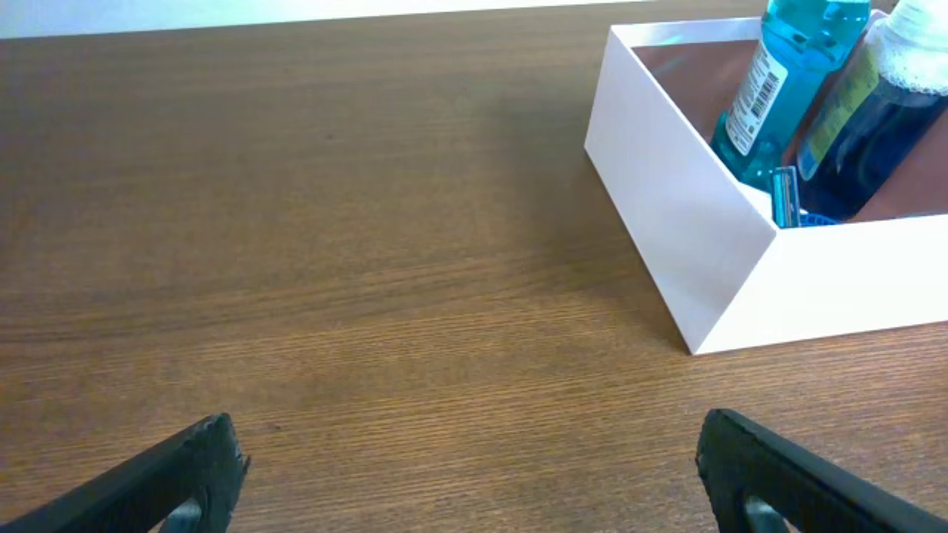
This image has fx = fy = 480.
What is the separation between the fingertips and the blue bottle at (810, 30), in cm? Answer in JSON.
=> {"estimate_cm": 27.4}
